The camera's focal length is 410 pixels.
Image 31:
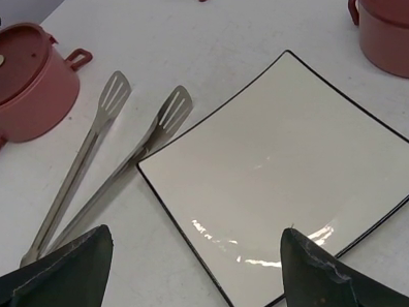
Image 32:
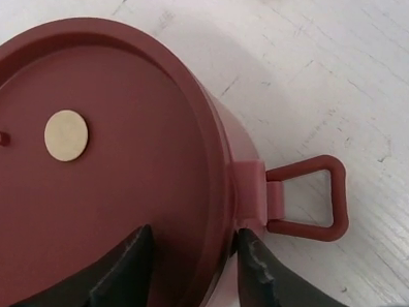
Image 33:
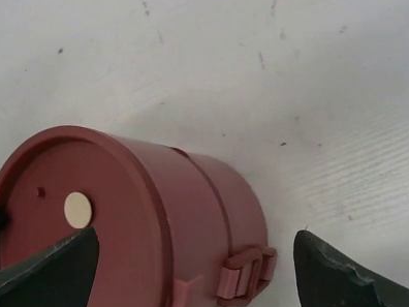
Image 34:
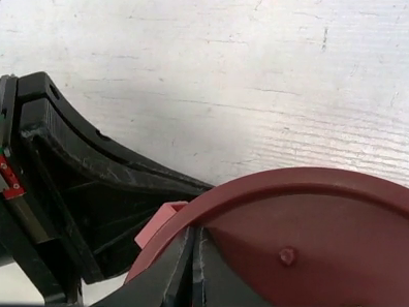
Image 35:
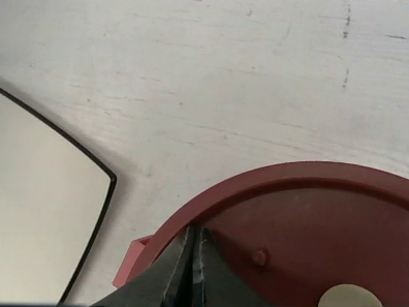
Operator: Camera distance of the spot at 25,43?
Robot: 37.2 cm.
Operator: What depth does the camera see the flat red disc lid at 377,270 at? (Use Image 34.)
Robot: 12.2 cm.
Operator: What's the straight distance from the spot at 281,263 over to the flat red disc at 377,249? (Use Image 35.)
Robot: 3.1 cm.
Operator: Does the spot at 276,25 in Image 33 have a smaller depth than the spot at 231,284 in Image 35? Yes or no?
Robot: No.
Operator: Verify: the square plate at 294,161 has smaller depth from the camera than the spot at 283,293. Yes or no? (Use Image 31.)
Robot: No.
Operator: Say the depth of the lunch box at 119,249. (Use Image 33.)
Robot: 21.0 cm.
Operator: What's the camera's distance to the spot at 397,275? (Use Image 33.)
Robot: 26.0 cm.
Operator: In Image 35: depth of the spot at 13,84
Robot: 37.0 cm.
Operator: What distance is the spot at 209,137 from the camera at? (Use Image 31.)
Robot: 44.3 cm.
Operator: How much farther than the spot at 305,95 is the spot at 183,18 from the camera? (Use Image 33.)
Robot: 6.2 cm.
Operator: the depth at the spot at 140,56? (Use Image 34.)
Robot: 31.0 cm.
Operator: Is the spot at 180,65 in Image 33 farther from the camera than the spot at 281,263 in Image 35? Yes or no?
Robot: Yes.
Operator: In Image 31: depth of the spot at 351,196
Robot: 34.9 cm.
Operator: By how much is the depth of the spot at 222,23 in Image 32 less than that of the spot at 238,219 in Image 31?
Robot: 15.2 cm.
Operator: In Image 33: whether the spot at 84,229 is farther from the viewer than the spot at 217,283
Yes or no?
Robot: No.
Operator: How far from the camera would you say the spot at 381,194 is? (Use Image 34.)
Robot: 12.0 cm.
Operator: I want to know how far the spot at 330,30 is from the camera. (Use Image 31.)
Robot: 49.5 cm.
